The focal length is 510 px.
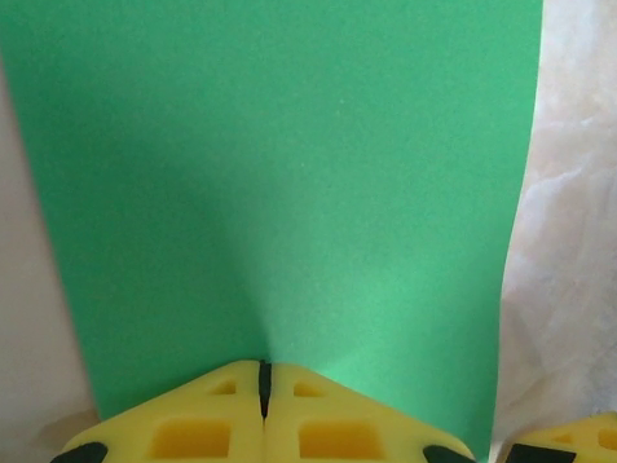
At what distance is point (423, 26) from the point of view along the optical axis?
91 mm

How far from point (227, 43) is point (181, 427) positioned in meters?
0.06

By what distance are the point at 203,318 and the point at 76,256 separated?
0.079 feet

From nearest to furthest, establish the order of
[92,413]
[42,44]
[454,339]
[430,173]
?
[42,44]
[92,413]
[430,173]
[454,339]

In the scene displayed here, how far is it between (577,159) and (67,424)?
0.13m

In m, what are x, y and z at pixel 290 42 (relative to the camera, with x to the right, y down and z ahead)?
(-0.003, -0.029, 0.077)

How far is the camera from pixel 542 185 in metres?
0.13

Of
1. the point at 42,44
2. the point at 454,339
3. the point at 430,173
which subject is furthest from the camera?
the point at 454,339

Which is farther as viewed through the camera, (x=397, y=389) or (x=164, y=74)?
(x=397, y=389)

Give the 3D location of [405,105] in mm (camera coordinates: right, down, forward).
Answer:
(18, -23, 94)

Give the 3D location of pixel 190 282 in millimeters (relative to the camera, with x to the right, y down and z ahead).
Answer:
(-19, 8, 81)

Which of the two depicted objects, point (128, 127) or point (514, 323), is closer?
point (128, 127)

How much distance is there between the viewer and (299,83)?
8.0cm

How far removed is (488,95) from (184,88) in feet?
0.21

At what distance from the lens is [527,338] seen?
0.479 ft

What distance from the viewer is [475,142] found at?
0.11 metres

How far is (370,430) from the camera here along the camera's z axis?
7.2 centimetres

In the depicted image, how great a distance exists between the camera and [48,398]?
2.92 inches

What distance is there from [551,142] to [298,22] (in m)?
0.07

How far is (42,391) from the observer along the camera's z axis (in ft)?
0.24

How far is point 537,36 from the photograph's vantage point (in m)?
0.11

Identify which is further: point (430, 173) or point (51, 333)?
point (430, 173)

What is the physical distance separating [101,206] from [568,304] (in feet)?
0.44
